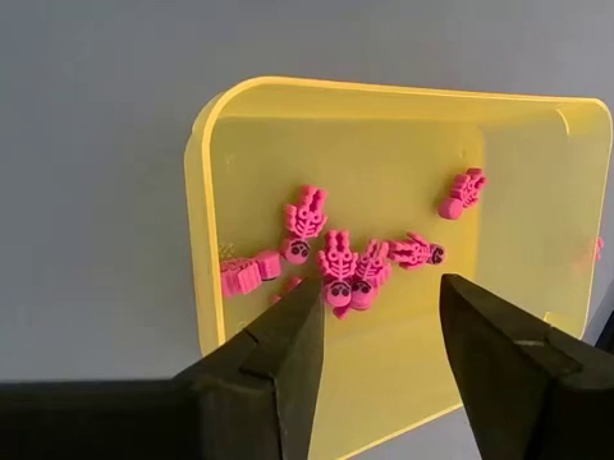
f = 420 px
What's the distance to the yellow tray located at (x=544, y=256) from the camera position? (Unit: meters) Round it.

It's roughly 0.21 m from the lens.

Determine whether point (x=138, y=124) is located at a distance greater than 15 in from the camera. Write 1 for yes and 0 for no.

0

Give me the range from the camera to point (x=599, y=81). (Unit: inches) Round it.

Looks like 11 in.

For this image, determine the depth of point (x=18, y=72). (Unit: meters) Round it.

Roughly 0.14 m from the viewpoint.

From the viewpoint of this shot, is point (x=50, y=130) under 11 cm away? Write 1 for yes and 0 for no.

0

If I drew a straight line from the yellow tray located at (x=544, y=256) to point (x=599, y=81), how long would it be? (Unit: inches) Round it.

I'd say 6 in.

